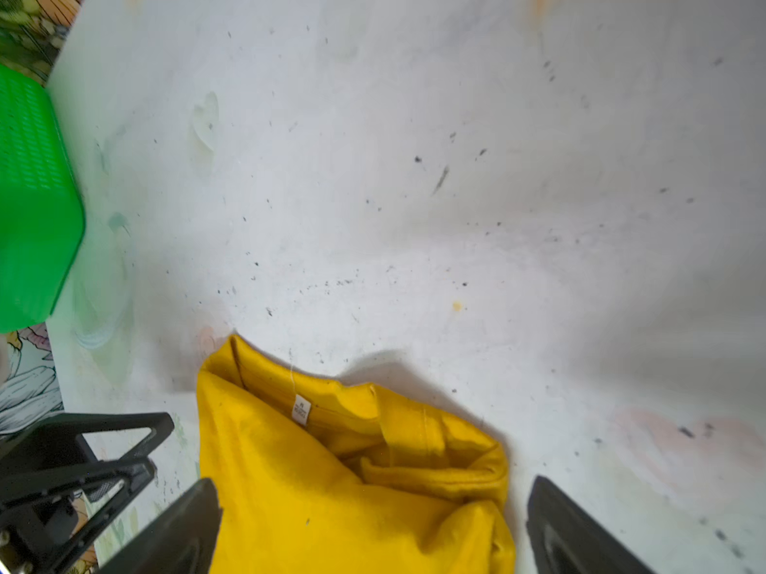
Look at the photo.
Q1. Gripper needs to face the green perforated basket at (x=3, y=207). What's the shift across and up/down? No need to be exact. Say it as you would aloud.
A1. Left thirty-six centimetres and up three centimetres.

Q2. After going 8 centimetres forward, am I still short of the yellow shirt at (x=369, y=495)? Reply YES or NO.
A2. NO.

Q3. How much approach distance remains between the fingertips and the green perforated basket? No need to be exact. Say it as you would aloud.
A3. Twenty-seven centimetres.

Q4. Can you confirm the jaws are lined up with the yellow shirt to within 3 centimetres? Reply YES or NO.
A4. NO.

